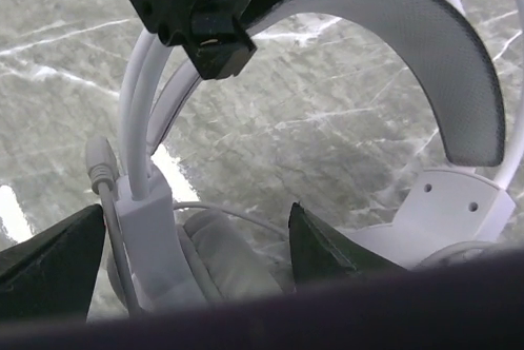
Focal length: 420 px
If the ear cup near column 212, row 255 were mistakenly moved to exactly where the wider grey strap near column 430, row 36 is, would it shift to the right or left?
right
To crop the wider grey strap near column 430, row 36 out of this picture while leaving the ear cup near column 212, row 255 in, which edge, right or left, should the crop come from?
right
If you index the photo as a matrix with rows counted from the top, does the ear cup near column 212, row 255 sit in an earlier row than the wider grey strap near column 430, row 36?
no
